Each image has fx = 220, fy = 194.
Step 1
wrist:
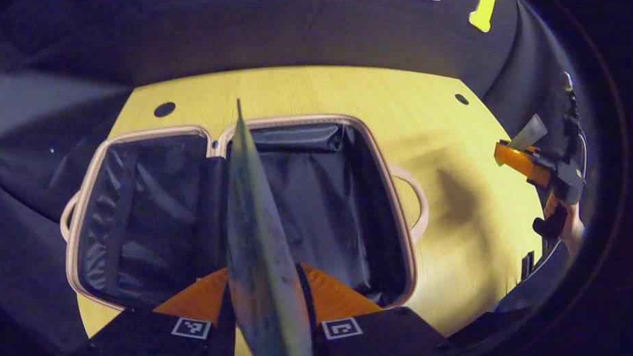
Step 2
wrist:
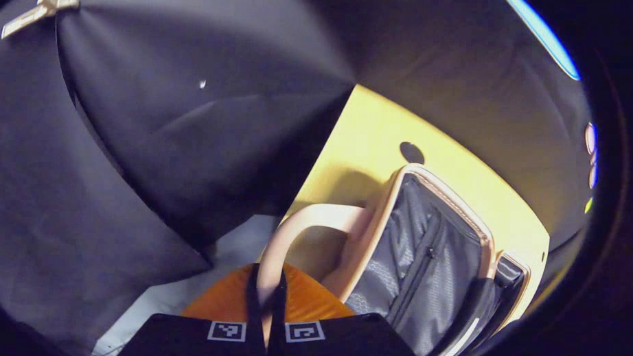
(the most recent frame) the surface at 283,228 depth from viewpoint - 14 cm
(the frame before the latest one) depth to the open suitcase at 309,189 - 31 cm
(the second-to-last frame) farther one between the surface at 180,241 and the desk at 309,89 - the desk at 309,89
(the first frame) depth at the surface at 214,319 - 7 cm
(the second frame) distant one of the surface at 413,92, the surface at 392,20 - the surface at 413,92
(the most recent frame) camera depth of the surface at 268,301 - 10 cm
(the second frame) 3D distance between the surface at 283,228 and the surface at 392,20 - 31 cm
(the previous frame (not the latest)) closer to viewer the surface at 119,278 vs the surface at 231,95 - the surface at 119,278
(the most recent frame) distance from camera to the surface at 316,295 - 10 cm
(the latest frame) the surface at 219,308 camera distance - 8 cm
